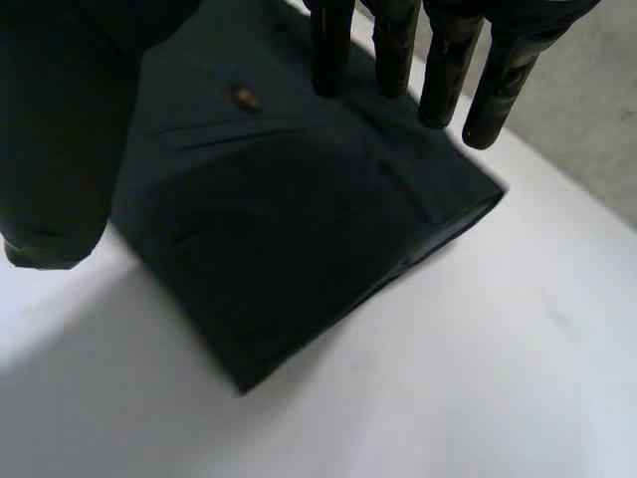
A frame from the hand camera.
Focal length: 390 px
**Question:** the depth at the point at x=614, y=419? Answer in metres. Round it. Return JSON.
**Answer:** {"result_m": 0.25}

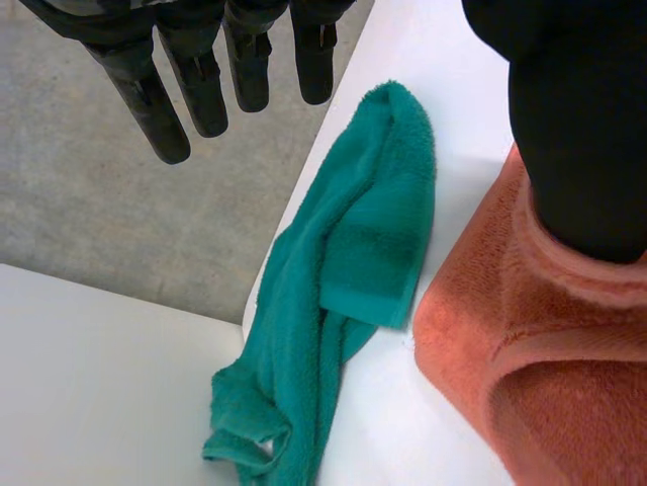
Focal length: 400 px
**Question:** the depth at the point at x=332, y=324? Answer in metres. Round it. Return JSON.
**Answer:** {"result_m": 0.30}

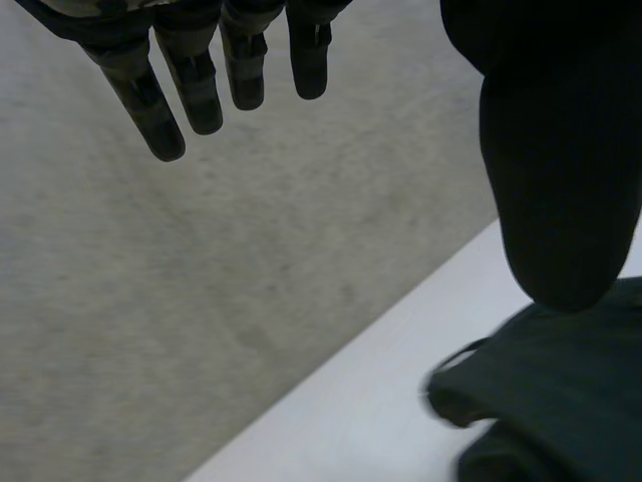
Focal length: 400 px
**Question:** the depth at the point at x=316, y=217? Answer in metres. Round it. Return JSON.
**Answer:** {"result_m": 0.69}

